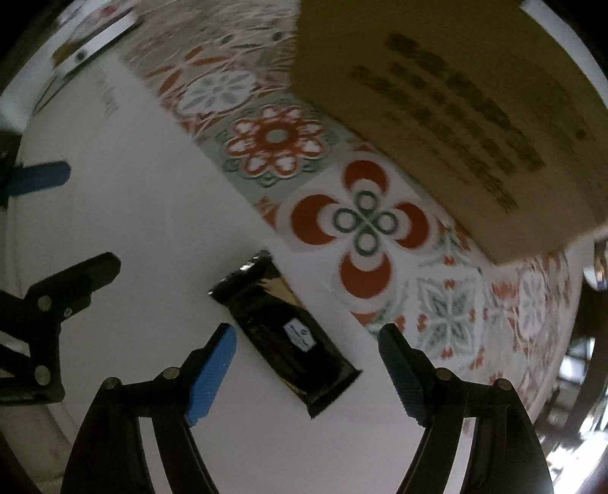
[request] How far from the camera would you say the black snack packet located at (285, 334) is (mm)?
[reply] 113
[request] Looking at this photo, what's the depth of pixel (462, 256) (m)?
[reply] 0.142
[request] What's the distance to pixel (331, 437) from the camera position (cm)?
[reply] 11.0
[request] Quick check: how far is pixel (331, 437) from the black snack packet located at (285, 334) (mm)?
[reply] 73
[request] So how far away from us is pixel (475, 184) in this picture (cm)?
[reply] 11.0
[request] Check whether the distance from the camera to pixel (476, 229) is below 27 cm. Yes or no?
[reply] Yes.
